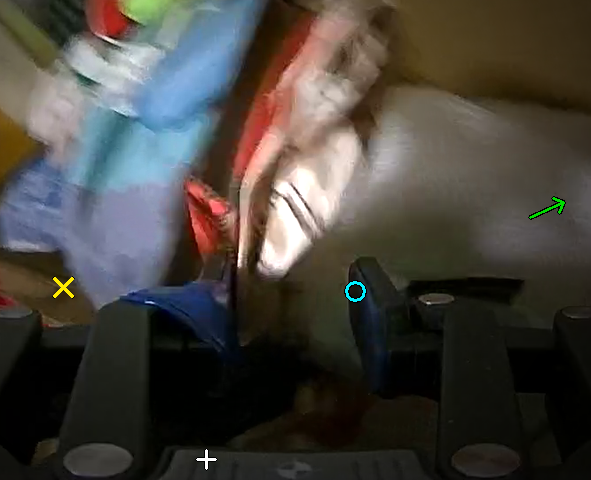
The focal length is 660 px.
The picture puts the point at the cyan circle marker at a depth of 13.4 centimeters.
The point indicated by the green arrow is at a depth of 16.6 centimeters.
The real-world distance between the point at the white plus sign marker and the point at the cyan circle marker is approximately 7.1 centimeters.
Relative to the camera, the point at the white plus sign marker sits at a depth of 6.7 centimeters.
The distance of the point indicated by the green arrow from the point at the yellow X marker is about 100.4 centimeters.
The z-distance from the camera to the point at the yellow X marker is 105.5 centimeters.
